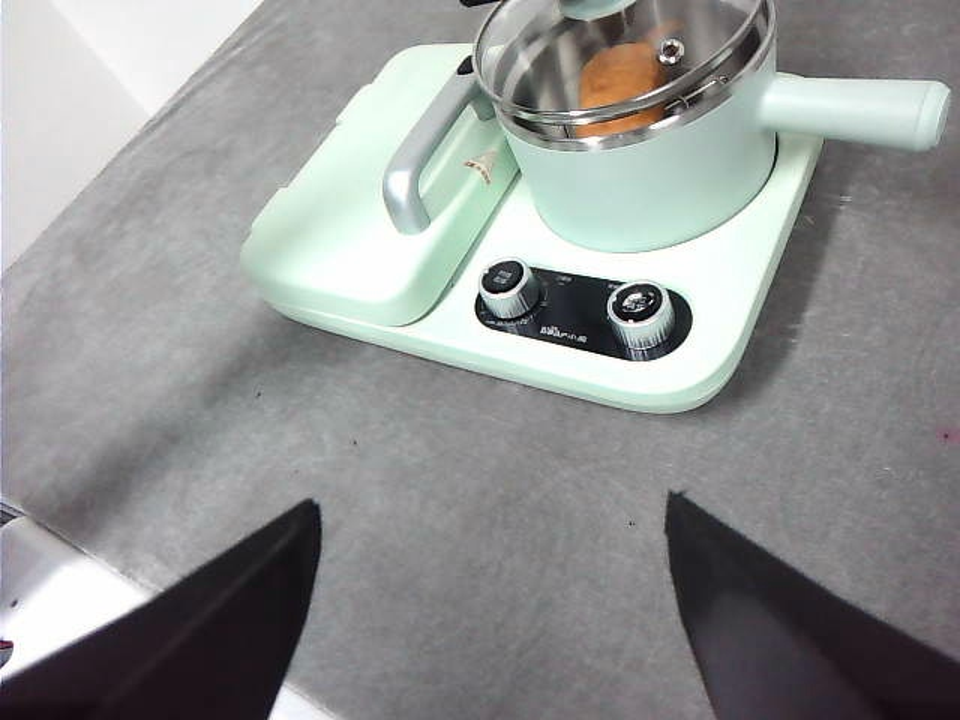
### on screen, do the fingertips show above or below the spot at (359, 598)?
above

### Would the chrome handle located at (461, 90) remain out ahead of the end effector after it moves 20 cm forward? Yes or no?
yes

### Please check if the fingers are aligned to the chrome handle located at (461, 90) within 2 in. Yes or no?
no

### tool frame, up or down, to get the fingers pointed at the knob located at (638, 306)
down

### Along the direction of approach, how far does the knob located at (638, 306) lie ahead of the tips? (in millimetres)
approximately 238 mm

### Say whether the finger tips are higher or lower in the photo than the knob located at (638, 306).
lower

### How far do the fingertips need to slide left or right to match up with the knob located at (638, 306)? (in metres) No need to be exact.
0.08 m to the right

